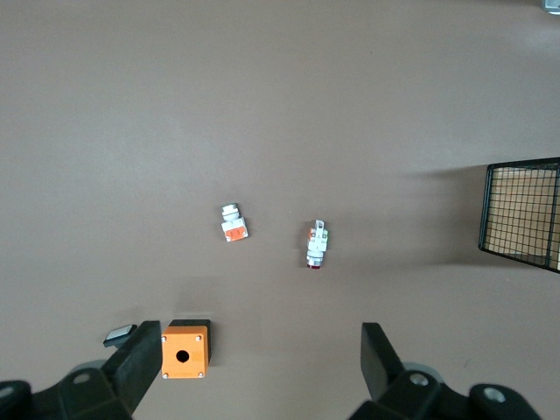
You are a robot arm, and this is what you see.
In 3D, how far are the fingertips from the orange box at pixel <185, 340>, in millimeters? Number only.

449

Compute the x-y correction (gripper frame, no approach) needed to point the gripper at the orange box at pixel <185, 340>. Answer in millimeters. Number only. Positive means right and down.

-151, 183

